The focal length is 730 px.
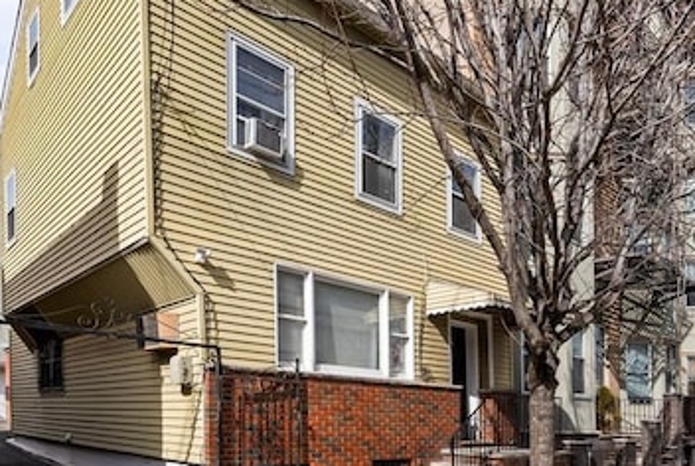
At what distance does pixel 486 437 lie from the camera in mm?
13385

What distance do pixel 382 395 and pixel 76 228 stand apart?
17.2 ft

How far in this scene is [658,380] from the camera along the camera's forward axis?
1908 centimetres

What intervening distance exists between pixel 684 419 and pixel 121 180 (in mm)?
12627

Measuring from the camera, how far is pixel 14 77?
50.7ft

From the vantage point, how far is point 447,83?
24.7 ft

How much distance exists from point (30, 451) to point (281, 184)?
882 centimetres

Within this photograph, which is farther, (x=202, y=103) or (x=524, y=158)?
(x=202, y=103)

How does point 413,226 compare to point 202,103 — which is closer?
point 202,103

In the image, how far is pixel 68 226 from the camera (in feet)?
37.7

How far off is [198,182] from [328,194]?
246cm

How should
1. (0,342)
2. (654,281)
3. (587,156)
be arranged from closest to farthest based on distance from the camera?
(587,156) → (654,281) → (0,342)

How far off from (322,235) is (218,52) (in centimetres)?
298

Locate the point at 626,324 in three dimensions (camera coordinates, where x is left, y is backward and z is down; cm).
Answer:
(-698, -1797, 230)

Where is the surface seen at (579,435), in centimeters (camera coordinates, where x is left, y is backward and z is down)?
(-458, -1409, 400)

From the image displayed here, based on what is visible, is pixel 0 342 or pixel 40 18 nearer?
pixel 40 18

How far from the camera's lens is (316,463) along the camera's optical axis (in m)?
9.39

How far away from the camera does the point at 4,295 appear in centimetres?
1556

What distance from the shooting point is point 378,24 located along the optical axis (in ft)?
31.2

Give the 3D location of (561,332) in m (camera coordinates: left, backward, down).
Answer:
(-2.25, -7.54, 1.05)

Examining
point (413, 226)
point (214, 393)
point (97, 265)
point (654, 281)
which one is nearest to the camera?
point (214, 393)

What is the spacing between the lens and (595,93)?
7.36 metres

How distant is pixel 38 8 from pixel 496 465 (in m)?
11.6
